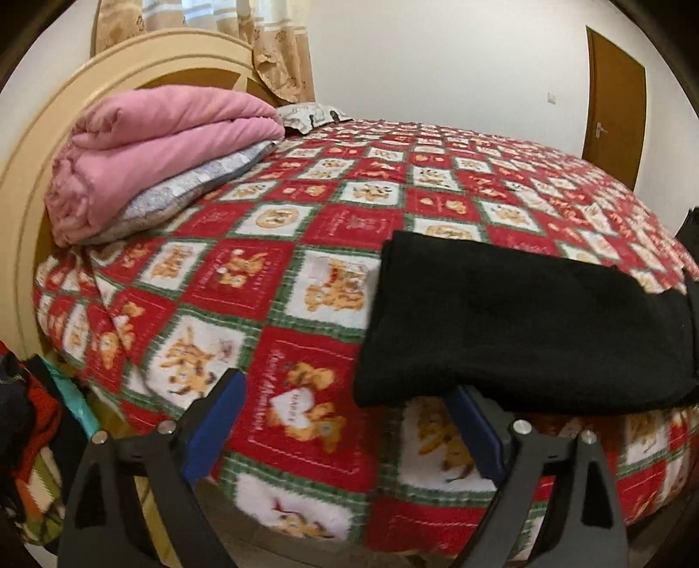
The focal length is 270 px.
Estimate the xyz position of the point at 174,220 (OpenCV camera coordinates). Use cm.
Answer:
(-25.3, -11.8, 33.7)

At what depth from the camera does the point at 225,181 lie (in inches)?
17.14

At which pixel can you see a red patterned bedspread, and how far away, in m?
(280,280), 0.222 m

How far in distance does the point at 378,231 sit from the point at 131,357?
0.859 ft

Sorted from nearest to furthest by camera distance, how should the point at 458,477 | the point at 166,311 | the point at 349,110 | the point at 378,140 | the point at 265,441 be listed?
the point at 458,477
the point at 265,441
the point at 166,311
the point at 378,140
the point at 349,110

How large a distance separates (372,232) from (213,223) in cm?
20.1

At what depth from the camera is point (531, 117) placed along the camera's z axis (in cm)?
144.1

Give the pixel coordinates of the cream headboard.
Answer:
(26,210)

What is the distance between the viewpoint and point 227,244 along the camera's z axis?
26.7 centimetres

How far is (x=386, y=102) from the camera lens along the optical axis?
1617 millimetres

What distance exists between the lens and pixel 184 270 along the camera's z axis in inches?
9.59

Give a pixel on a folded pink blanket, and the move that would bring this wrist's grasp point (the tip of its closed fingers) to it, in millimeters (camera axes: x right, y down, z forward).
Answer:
(157, 144), offset (-284, -272, 159)

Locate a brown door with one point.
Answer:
(614,101)

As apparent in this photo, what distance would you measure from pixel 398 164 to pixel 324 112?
2.567 feet

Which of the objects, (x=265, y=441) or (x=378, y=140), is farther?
(x=378, y=140)

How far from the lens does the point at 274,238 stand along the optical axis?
0.26 meters

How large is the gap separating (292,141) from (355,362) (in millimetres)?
734

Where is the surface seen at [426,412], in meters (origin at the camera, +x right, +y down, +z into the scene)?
(0.051, 0.068, 0.144)

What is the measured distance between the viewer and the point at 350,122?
1.08 meters

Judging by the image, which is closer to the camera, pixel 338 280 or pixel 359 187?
pixel 338 280

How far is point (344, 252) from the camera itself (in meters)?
0.24
